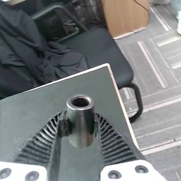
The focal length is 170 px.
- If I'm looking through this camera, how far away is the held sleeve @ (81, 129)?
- 0.125m
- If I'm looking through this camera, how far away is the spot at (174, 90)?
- 1.079m
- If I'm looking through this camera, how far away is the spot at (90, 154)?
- 0.324m
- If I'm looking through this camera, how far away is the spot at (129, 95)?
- 1.145m
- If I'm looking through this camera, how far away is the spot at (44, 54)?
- 0.892m
